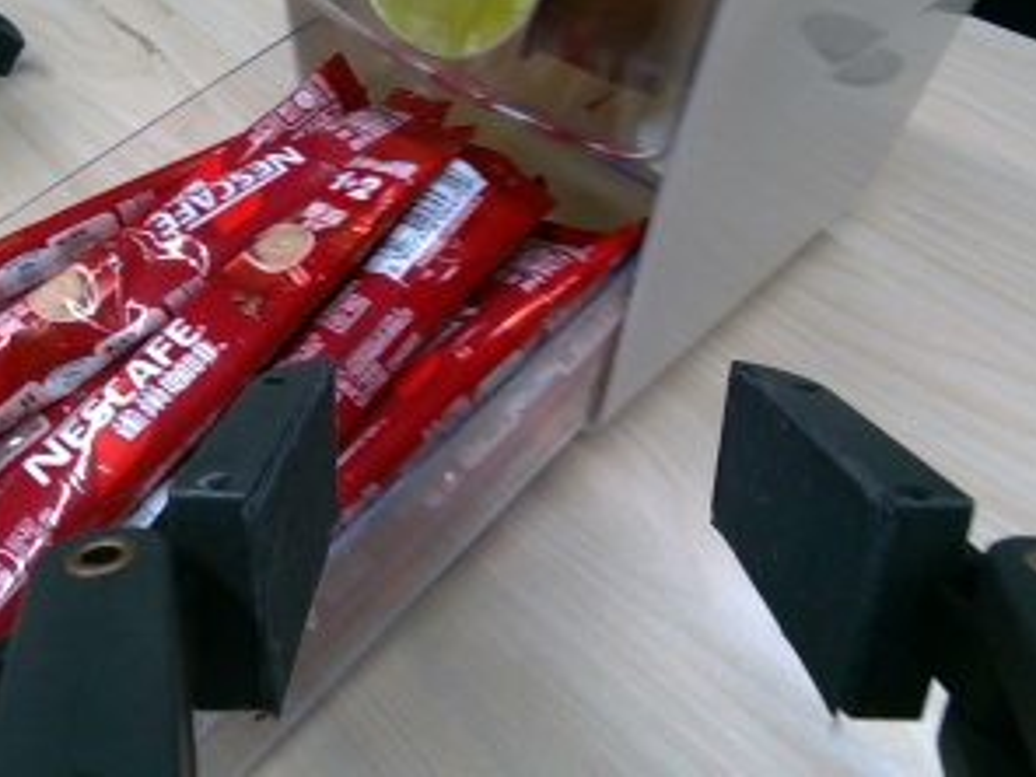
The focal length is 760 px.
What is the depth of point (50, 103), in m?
0.331
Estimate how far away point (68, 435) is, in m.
0.138
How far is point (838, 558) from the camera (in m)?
0.076
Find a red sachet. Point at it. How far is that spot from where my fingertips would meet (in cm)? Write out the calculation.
Where the fingertips would meet: at (514, 401), depth ~ 11.2 cm
Red sachet: at (484, 204), depth ~ 17.0 cm
Forward = object depth - fingertip depth = 17.0 - 11.2 = 5.8 cm
Right of the fingertips ~ -0.2 cm
Down from the fingertips ~ -4.0 cm
Total distance = sqrt(forward**2 + right**2 + down**2) = sqrt(5.8**2 + (-0.2)**2 + (-4.0)**2) = 7.0 cm
